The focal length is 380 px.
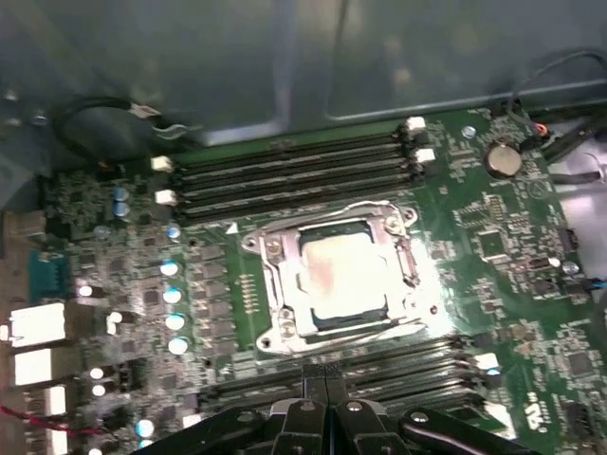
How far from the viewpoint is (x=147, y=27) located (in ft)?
0.46

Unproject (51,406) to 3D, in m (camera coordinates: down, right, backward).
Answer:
(0.083, -0.119, -0.177)

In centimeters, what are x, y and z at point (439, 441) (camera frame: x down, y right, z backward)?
(5.6, 3.7, -9.9)

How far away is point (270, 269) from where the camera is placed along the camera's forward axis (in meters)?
0.21

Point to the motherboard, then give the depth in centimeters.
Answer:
(493, 238), 22.2 centimeters

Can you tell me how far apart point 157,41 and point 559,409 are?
0.27 metres

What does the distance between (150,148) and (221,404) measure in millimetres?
148

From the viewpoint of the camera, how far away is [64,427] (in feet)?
0.58

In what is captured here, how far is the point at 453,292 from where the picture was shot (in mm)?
213

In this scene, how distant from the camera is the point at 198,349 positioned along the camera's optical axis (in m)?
0.20

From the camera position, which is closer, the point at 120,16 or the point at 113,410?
the point at 120,16

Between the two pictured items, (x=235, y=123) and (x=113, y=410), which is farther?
(x=235, y=123)

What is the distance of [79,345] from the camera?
0.637 ft

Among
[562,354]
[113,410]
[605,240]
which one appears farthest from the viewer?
[605,240]

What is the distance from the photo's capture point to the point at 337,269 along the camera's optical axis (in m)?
0.20

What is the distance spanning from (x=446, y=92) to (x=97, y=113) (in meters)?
0.19

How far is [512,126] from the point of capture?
0.788ft

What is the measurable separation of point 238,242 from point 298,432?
0.13 meters
